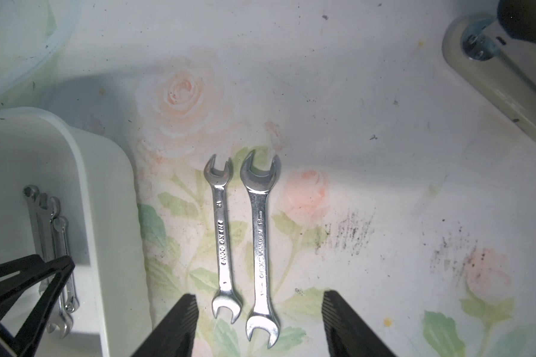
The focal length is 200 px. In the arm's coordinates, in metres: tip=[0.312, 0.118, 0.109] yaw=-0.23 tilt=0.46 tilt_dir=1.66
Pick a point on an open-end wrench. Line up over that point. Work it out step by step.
Open-end wrench: pixel (59, 223)
Spot straight below the gripper: (271, 237)
Gap right in the image: about -0.235 m
Gap up in the image: about 0.007 m
Image right, in the arm's axes = (cos(yaw), sin(yaw)) = (cos(-0.23), sin(-0.23)) = (0.974, -0.228)
Image up, in the arm's axes = (-sin(yaw), cos(yaw)) = (0.228, 0.974)
Move = gap right * image right + gap up * image up = -0.235 * (0.974, -0.228) + 0.007 * (0.228, 0.974) = (-0.227, 0.060) m
New position = tip + move = (0.312, 0.118) + (-0.227, 0.060) = (0.085, 0.178) m
Length of the move = sqrt((-0.227)^2 + 0.060^2) = 0.235 m
Lined up before the move (within 0.02 m)? 0.235 >= 0.02, so no
